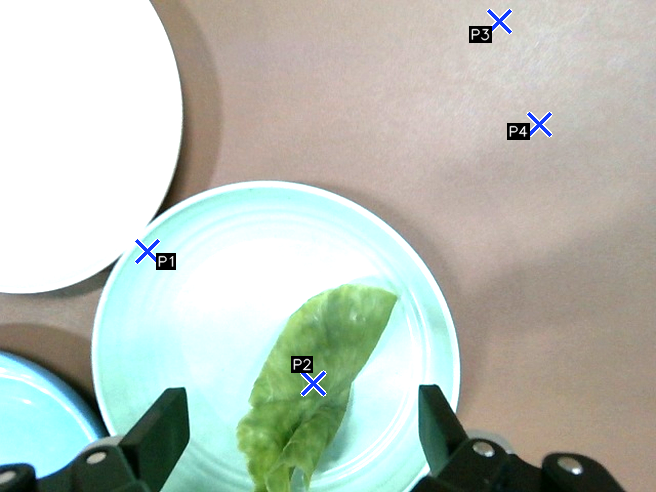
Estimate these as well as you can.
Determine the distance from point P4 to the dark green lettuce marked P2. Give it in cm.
Around 18.2 centimeters, point to point.
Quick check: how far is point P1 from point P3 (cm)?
Somewhere around 22.1 centimeters.
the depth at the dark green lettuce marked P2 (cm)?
Its depth is about 20.5 centimeters.
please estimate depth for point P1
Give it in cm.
20.5 centimeters, roughly.
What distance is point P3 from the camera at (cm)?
It's about 20.7 centimeters away.
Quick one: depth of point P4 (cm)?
21.0 centimeters.
